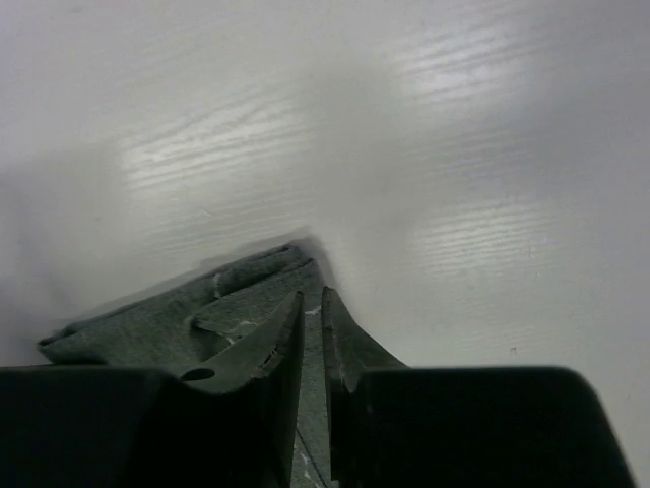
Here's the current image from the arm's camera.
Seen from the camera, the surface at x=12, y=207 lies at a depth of 21.5 centimetres.
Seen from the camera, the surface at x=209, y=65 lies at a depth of 18.3 centimetres.
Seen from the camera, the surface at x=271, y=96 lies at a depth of 18.5 centimetres.
